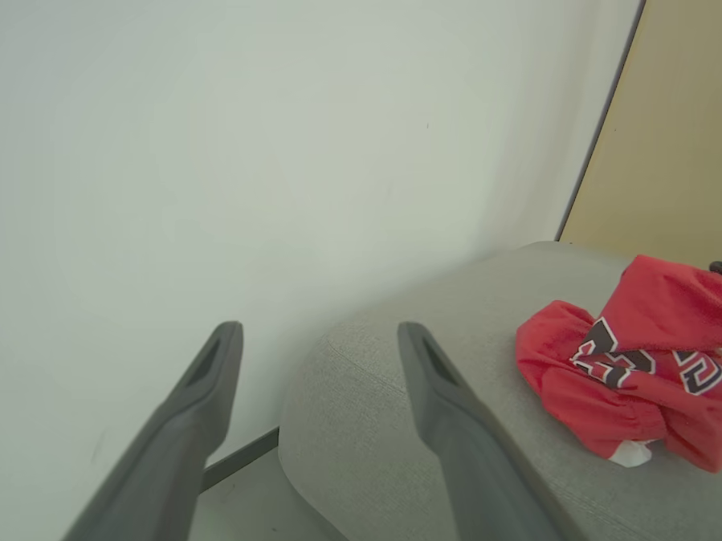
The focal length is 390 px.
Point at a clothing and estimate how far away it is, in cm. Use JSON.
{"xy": [630, 374], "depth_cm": 31.0}
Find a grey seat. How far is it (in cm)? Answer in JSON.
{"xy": [676, 520], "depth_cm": 28.7}
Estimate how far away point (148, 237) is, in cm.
40.2
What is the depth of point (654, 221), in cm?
139.9
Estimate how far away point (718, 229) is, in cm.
129.0
